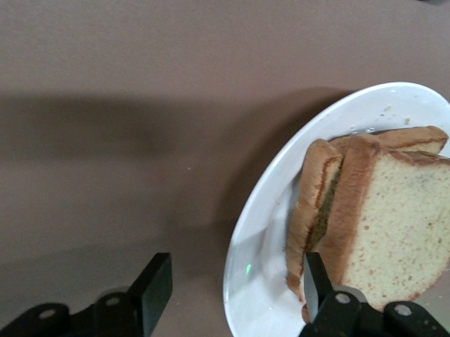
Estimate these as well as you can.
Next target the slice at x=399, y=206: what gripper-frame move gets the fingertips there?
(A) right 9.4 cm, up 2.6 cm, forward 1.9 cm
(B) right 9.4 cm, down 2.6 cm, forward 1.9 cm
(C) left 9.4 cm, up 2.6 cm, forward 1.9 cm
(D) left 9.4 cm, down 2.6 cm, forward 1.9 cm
(A)

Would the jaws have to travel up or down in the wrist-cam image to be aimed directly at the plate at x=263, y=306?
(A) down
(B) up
(A)

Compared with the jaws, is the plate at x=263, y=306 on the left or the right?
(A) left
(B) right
(B)

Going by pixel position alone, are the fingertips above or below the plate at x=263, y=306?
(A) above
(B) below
(A)

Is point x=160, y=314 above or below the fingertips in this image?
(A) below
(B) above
(A)

